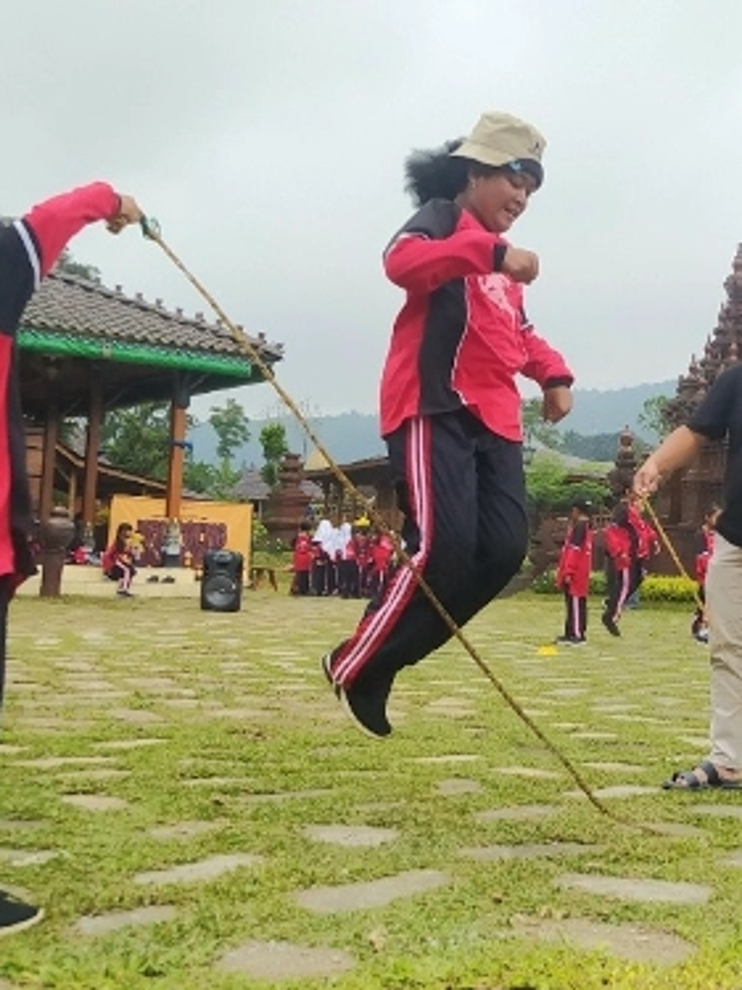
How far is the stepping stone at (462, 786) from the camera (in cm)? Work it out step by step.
Edge pixels: (436, 790), (481, 786)
True size ~ 14.6 cm
Apparent size = sqrt((481 - 436)**2 + (790 - 786)**2) = 45 px
Focal length ~ 1300 px
Depth = focal length * true size / apparent size = 1300 * 14.6 / 45 = 421.8 cm
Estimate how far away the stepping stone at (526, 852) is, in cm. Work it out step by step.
Edge pixels: (457, 855), (595, 848)
True size ~ 33.9 cm
Apparent size = sqrt((595 - 457)**2 + (855 - 848)**2) = 138 px
Depth = focal length * true size / apparent size = 1300 * 33.9 / 138 = 319.3 cm
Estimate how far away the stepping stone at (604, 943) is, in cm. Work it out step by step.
Edge pixels: (513, 922), (693, 953)
True size ~ 33.9 cm
Apparent size = sqrt((693 - 513)**2 + (953 - 922)**2) = 183 px
Depth = focal length * true size / apparent size = 1300 * 33.9 / 183 = 240.8 cm
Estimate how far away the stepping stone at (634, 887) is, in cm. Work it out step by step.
Edge pixels: (558, 884), (712, 895)
True size ~ 33.3 cm
Apparent size = sqrt((712 - 558)**2 + (895 - 884)**2) = 154 px
Depth = focal length * true size / apparent size = 1300 * 33.3 / 154 = 281.1 cm
